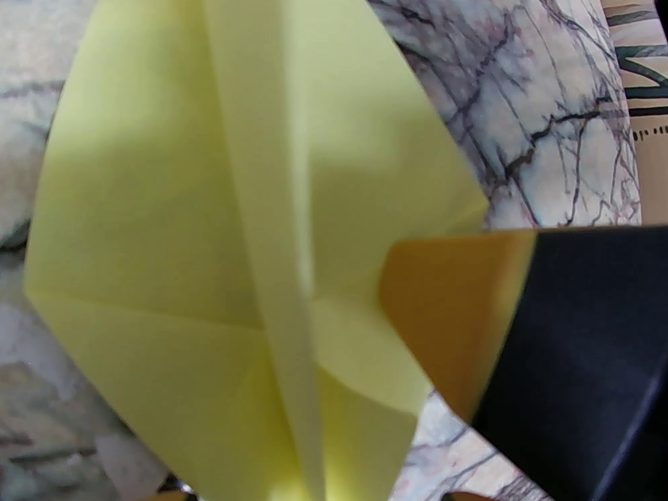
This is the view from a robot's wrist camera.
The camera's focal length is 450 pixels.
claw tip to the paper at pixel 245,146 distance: 8 centimetres
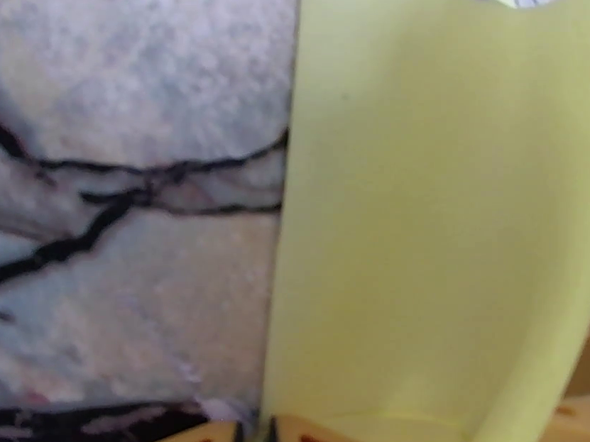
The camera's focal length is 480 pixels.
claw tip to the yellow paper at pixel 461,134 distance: 8 centimetres
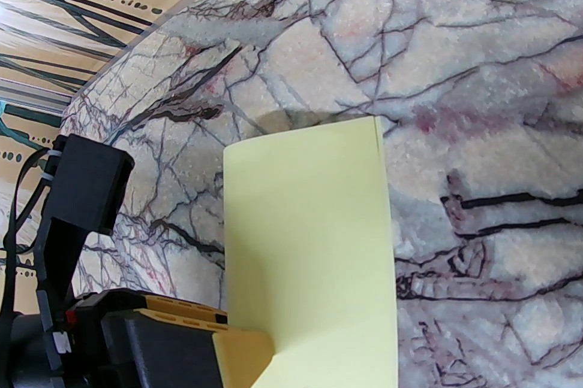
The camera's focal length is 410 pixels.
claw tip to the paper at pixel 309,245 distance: 10 centimetres
